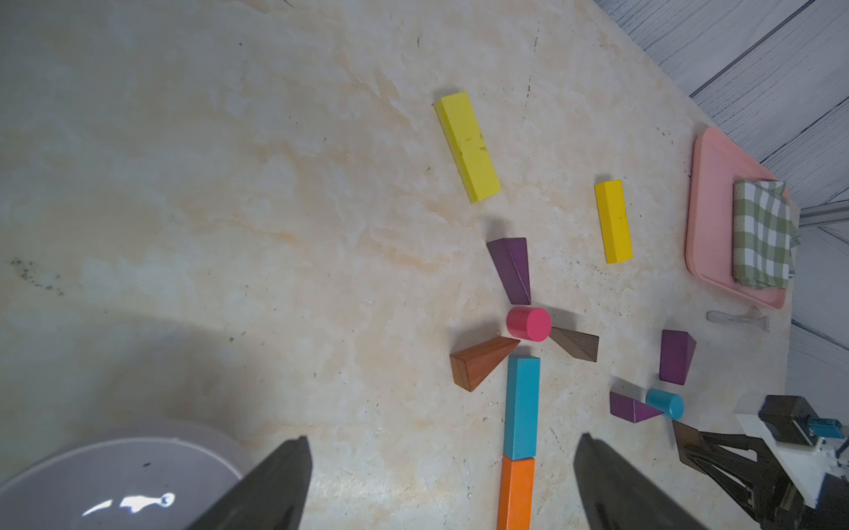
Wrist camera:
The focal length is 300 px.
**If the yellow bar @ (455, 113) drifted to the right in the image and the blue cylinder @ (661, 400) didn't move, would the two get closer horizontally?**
yes

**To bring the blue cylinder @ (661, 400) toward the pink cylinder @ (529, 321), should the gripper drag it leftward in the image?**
yes

